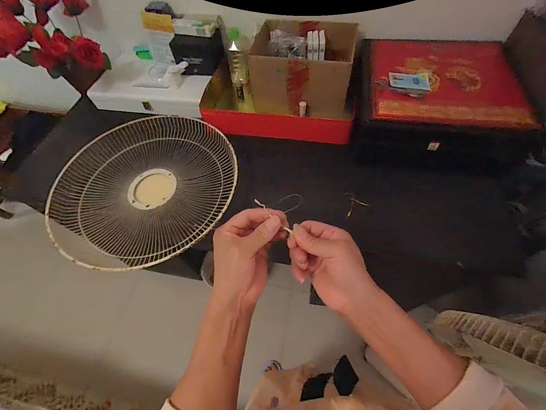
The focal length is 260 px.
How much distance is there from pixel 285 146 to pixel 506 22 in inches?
25.64

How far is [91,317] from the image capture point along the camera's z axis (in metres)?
1.258

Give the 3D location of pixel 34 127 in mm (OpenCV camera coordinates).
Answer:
(-1223, -396, 1333)

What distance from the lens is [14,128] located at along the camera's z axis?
1.251 meters

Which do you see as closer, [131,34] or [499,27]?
[499,27]

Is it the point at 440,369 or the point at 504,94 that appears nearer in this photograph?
the point at 440,369

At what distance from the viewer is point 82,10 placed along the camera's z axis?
82.8cm

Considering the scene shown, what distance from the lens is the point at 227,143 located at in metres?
0.681

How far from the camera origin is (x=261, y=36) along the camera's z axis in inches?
27.76

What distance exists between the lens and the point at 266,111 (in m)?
0.765

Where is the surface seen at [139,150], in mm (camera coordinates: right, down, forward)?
(-386, -157, 750)

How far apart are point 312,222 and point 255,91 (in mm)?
560

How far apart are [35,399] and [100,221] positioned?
66.2cm

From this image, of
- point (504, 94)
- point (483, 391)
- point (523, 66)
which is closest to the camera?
point (483, 391)

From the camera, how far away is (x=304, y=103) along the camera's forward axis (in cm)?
71.8

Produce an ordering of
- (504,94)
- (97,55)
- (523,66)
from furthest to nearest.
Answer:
(97,55), (523,66), (504,94)

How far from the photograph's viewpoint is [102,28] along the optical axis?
0.886 metres

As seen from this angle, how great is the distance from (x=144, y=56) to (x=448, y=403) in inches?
43.14

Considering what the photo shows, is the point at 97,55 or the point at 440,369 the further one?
the point at 97,55

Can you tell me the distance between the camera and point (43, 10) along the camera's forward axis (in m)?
0.805

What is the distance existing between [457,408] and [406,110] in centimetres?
53.6

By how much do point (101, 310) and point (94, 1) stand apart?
128.9 centimetres

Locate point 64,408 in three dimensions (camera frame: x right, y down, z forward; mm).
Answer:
(-638, 624, 796)
